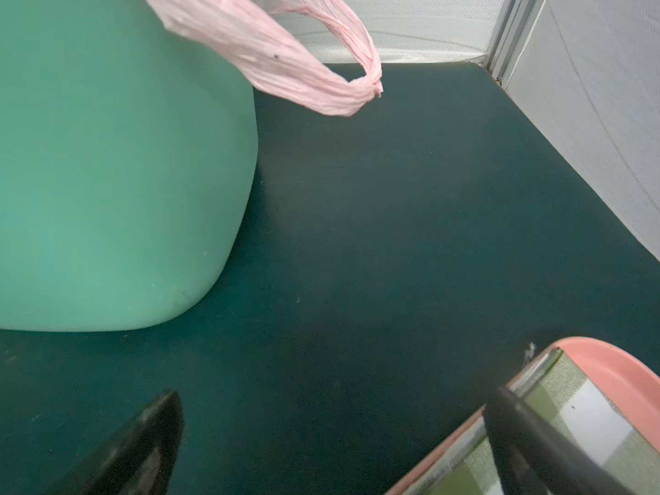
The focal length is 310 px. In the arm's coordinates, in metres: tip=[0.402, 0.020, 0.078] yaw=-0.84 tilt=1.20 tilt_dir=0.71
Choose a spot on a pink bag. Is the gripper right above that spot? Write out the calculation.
Pink bag: at (201, 7)
Spot straight below the gripper: (324, 450)
Error right in the image ≈ -0.040 m
Error up in the image ≈ 0.071 m
Image right, in the arm's axes = (cos(yaw), sin(yaw)) = (cos(-0.84), sin(-0.84)) = (0.667, -0.745)
Image up, in the arm's axes = (-sin(yaw), cos(yaw)) = (0.745, 0.667)
Move = error right * image right + error up * image up = -0.040 * (0.667, -0.745) + 0.071 * (0.745, 0.667) = (0.026, 0.077) m
Goal = tip + move = (0.402, 0.020) + (0.026, 0.077) = (0.428, 0.097) m
Length of the move = sqrt(0.026^2 + 0.077^2) = 0.081 m
Lined up (within 0.02 m)? 0.081 >= 0.02, so no
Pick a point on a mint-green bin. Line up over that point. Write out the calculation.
Mint-green bin: at (69, 137)
Spot straight below the gripper: (324, 450)
Error right in the image ≈ -0.082 m
Error up in the image ≈ 0.054 m
Image right, in the arm's axes = (cos(yaw), sin(yaw)) = (cos(-0.84), sin(-0.84)) = (0.667, -0.745)
Image up, in the arm's axes = (-sin(yaw), cos(yaw)) = (0.745, 0.667)
Move = error right * image right + error up * image up = -0.082 * (0.667, -0.745) + 0.054 * (0.745, 0.667) = (-0.014, 0.097) m
Goal = tip + move = (0.402, 0.020) + (-0.014, 0.097) = (0.388, 0.117) m
Length of the move = sqrt((-0.014)^2 + 0.097^2) = 0.098 m
Already lined up (within 0.02 m)? 0.098 >= 0.02, so no
